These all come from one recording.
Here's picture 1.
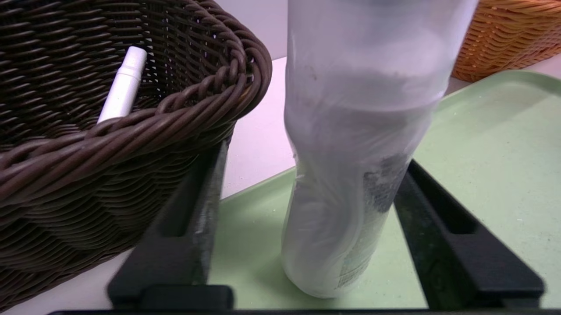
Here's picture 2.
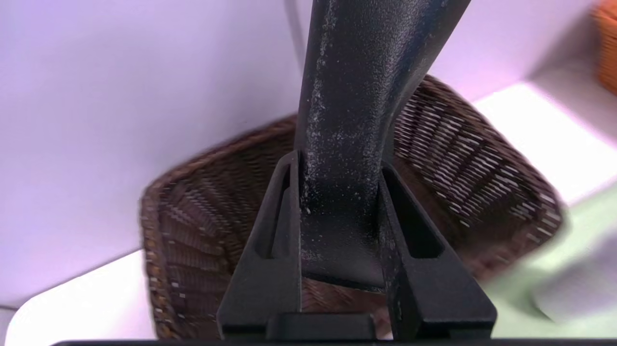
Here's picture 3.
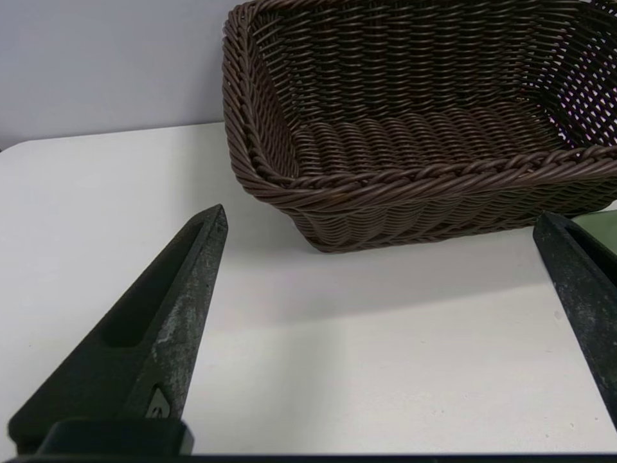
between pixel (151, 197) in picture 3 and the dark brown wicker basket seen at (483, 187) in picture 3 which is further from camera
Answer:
Pixel (151, 197) in picture 3.
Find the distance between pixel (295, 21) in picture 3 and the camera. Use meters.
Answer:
0.306 m.
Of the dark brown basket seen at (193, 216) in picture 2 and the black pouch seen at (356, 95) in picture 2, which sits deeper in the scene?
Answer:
The dark brown basket.
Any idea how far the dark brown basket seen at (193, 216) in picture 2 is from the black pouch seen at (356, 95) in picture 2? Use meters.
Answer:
0.246 m.
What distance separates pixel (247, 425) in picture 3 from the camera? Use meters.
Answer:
0.226 m.
